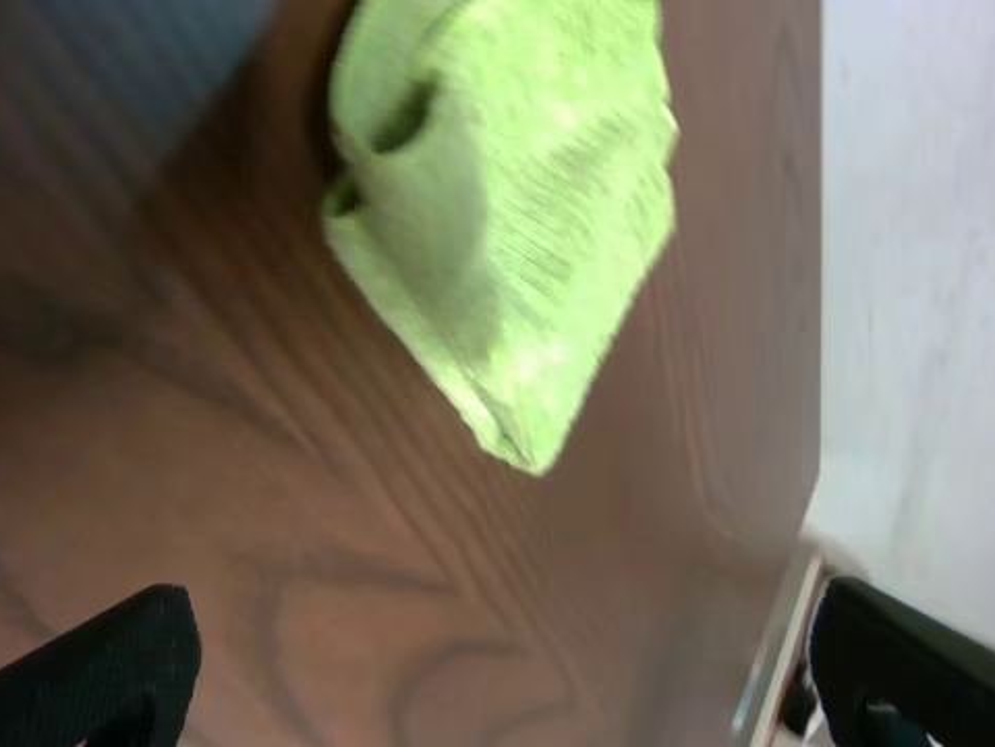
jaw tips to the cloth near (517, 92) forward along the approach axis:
6 in.
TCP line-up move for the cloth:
Right 0 in, up 2 in.
